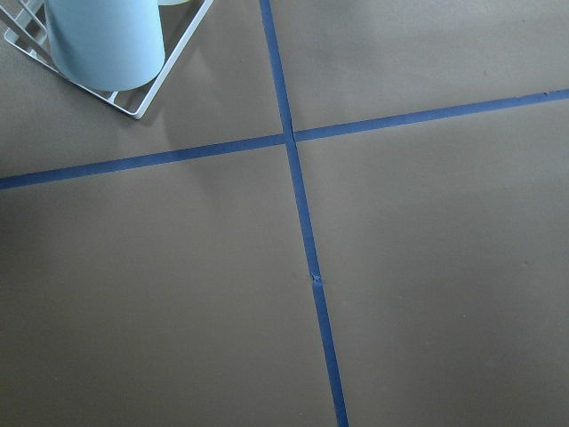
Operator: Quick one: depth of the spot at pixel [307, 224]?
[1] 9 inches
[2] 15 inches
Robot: 2
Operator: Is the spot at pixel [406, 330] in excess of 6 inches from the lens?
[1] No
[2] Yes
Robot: 2
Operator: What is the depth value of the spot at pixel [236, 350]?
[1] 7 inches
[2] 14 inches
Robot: 2
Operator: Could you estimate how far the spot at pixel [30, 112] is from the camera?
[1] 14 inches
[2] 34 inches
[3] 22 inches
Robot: 1
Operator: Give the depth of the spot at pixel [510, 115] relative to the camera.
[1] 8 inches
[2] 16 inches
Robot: 2
